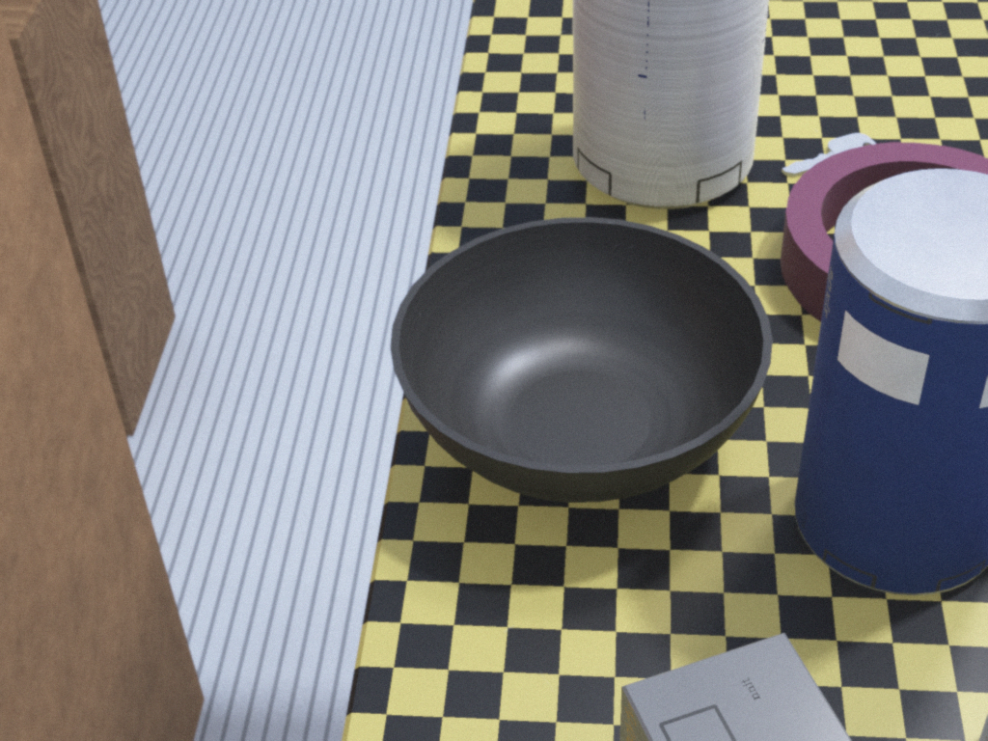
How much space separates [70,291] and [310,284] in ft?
2.943

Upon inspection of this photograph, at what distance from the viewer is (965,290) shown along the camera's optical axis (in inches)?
15.39

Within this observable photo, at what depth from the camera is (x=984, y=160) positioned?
597 mm

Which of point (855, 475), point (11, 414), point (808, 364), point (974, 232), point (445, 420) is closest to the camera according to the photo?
point (974, 232)

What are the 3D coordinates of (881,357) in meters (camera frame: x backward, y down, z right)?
(-0.409, -0.004, 0.106)

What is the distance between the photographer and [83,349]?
1175 mm

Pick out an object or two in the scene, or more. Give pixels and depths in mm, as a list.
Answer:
- bowl [581,356]: 551 mm

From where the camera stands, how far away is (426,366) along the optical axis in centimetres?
52.1

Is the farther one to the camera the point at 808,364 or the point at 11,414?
the point at 11,414

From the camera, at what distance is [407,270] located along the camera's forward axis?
2051 mm

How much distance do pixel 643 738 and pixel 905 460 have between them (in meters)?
0.110

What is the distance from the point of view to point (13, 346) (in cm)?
104.1

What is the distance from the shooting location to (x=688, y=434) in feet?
1.687

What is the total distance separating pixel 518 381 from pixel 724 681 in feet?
0.554

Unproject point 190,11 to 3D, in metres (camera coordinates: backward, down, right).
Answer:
(-2.592, -0.624, -0.527)

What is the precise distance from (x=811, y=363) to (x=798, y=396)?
1.9 cm

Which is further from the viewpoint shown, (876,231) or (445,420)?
(445,420)

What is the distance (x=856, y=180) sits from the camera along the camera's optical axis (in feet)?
1.968
